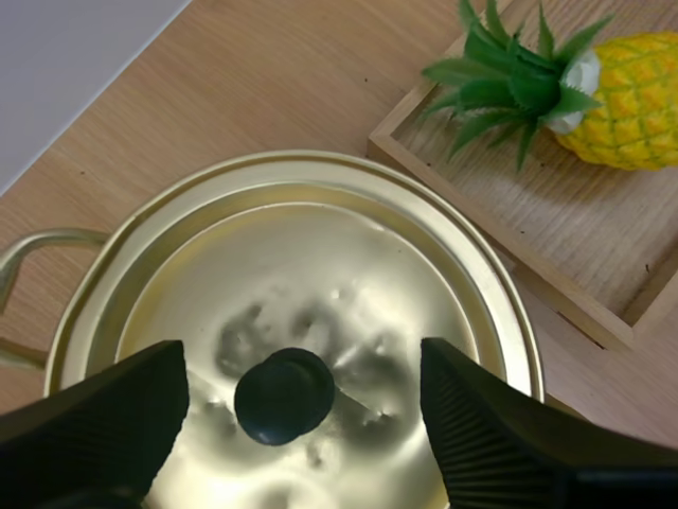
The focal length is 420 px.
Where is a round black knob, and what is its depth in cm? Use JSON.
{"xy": [284, 396], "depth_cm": 11.5}
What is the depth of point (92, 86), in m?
0.241
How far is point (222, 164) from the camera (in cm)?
15.3
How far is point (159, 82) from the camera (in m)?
0.243
